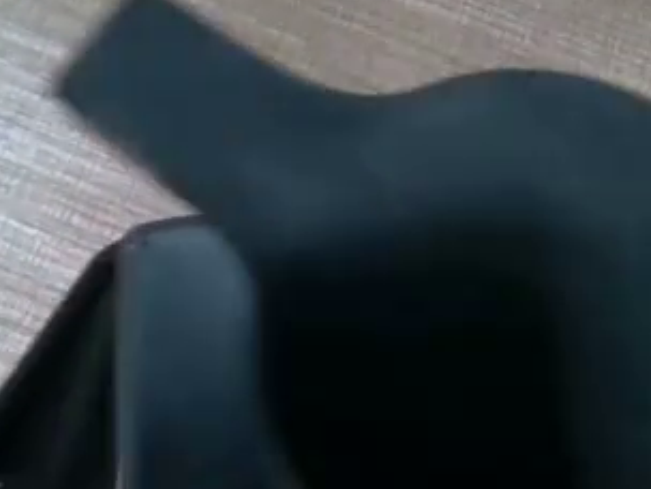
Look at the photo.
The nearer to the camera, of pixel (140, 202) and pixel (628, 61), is pixel (140, 202).
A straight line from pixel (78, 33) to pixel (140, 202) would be 0.049 meters long.
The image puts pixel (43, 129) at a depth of 0.178 meters.
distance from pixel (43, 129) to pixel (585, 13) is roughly 0.153 meters
